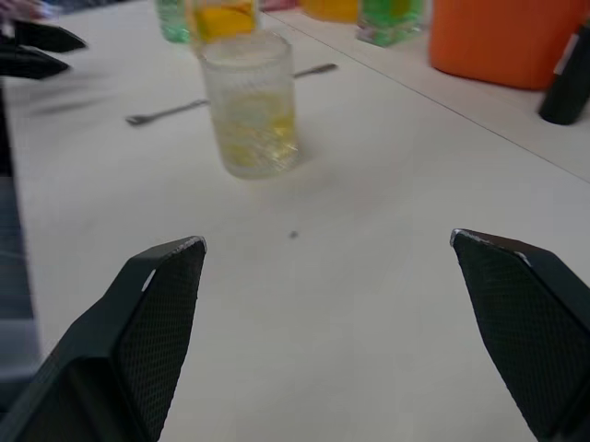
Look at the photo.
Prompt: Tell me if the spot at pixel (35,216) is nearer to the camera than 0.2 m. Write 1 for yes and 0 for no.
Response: 0

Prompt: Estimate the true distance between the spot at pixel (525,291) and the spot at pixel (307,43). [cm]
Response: 51.0 cm

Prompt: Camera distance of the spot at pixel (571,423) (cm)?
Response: 6.2 cm

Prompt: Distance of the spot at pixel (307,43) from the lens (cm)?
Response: 50.7 cm

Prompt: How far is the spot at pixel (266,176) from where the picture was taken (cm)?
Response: 30.0 cm

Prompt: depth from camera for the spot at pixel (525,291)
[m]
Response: 0.071 m

